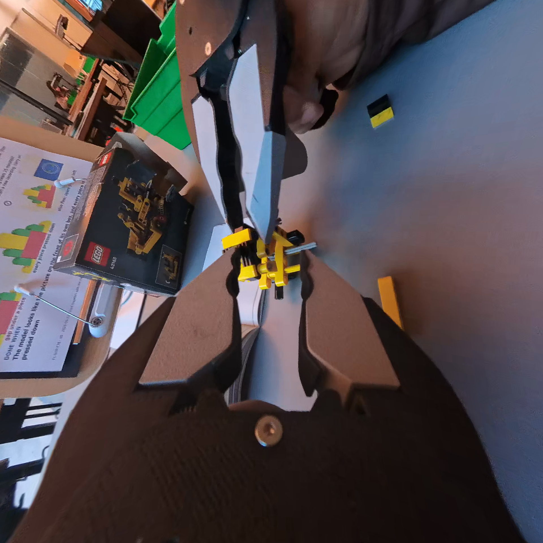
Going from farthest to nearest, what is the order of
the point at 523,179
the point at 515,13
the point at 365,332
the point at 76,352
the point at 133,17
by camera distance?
the point at 133,17 > the point at 76,352 > the point at 515,13 > the point at 523,179 > the point at 365,332

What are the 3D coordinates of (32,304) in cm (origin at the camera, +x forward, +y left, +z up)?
(25.7, 26.9, -3.7)

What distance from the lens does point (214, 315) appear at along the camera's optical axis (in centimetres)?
8.4

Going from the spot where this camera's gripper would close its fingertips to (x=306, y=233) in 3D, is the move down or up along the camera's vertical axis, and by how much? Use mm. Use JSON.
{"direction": "up", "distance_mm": 19}

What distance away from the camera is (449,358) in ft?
0.40

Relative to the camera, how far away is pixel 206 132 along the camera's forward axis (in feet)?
0.51

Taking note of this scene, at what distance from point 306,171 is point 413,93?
100 millimetres

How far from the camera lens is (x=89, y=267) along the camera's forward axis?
0.22m

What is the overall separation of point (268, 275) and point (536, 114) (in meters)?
0.18

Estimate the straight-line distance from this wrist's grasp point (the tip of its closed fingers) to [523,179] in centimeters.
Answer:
14.5

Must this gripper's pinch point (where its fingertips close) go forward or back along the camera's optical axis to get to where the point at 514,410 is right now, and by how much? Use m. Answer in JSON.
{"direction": "back", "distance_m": 0.049}

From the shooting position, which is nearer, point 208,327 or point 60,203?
point 208,327

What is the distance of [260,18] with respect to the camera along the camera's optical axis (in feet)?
0.36

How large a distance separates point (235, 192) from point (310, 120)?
8.5 cm

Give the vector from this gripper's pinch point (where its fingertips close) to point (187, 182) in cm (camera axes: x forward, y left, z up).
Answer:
(22.5, 13.9, 13.3)

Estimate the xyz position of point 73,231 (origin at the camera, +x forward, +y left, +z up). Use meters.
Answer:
(0.231, 0.201, 0.041)

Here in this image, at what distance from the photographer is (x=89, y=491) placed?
0.137ft

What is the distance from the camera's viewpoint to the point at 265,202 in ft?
0.46

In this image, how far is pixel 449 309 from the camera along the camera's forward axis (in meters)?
0.13

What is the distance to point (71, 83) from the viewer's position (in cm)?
438.6

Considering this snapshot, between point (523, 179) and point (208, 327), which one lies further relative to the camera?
point (523, 179)

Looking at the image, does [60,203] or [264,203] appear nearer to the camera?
[264,203]

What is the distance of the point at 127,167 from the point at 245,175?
0.21m

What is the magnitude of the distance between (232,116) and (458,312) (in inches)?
6.71

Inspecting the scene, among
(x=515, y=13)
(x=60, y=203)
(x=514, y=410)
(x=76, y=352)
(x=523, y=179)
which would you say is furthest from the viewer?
(x=60, y=203)

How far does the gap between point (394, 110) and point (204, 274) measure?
20.3 cm

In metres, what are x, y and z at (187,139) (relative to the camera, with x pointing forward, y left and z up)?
(0.430, 0.159, 0.249)
